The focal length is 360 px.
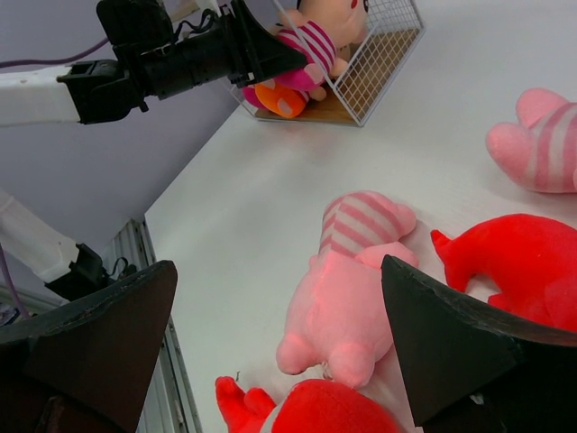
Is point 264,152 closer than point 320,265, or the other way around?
point 320,265

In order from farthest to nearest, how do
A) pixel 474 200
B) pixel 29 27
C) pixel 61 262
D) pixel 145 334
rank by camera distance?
1. pixel 29 27
2. pixel 61 262
3. pixel 474 200
4. pixel 145 334

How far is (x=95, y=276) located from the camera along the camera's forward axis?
612 mm

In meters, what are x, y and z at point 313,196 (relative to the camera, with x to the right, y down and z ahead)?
(0.033, -0.033, 0.515)

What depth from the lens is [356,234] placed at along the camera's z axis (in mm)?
341

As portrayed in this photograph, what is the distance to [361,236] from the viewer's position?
33.9cm

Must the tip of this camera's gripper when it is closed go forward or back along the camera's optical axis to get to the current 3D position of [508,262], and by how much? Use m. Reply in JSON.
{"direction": "forward", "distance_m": 0.104}

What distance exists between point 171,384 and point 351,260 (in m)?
0.34

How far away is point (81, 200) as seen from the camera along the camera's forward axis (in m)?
0.83

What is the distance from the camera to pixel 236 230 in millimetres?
590

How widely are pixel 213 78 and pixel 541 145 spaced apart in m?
0.35

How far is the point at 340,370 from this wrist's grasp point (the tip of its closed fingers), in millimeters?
171

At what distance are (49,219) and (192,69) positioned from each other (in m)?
0.62

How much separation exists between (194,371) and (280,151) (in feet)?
1.24

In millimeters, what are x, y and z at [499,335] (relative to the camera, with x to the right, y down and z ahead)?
(40, 22, 67)

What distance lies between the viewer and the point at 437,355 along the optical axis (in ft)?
0.30

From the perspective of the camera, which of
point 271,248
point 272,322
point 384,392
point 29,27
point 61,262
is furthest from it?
point 29,27

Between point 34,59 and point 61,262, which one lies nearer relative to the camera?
point 61,262

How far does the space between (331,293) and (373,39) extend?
48.9cm

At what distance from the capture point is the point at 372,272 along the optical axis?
316 mm

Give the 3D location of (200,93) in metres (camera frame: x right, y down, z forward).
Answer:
(-0.212, -0.298, 0.841)

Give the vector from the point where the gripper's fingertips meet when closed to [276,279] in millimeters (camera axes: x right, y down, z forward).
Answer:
(-13, 60, 324)

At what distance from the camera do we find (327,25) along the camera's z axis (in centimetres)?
46.3

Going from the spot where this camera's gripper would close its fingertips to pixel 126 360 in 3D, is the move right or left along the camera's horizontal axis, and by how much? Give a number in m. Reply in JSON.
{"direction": "left", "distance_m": 0.043}

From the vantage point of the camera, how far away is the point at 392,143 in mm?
470

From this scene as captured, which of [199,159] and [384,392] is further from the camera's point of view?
[199,159]

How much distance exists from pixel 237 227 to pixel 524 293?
436 mm
